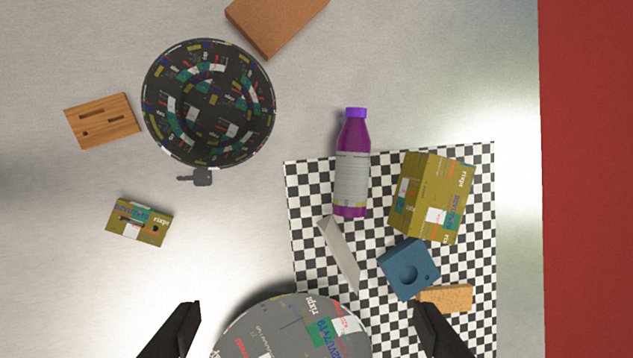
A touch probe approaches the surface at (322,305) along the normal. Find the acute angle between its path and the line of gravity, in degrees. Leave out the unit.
24
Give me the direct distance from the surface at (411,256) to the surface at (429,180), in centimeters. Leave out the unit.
13.1
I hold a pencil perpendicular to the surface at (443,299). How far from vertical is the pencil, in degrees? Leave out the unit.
0
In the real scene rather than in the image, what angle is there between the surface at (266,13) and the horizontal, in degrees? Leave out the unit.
0
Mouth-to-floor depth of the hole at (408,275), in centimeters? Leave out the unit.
0.8
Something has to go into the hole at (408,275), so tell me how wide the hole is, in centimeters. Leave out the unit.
3.2
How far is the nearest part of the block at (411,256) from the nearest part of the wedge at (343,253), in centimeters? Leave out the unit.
2.9
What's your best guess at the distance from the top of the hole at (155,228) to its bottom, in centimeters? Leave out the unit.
1.1
